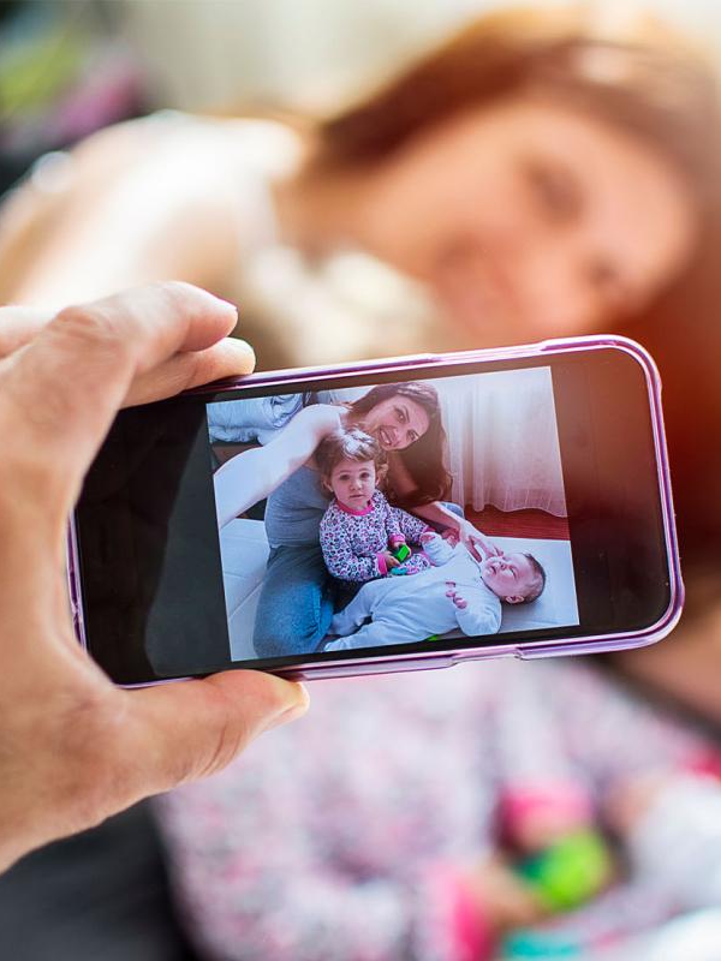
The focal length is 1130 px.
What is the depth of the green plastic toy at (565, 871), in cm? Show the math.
Edge pixels: (529, 891), (607, 846)
Real span ≈ 6.7 cm
Span in the image = sqrt((607 - 529)^2 + (891 - 846)^2) = 90 px
Distance = focal length * real span / span in the image = 1130 * 6.7 / 90 = 84.1 cm
